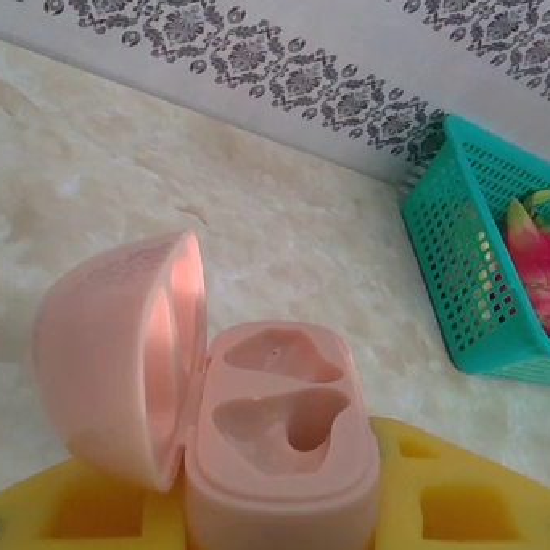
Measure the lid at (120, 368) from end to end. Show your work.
True size ≈ 2.8 cm
Endpoints: (120, 248), (120, 475)
Size in pixels = 475 − 248 = 227 px
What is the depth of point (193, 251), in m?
0.093
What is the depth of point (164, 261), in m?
0.079
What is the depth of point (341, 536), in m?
0.065
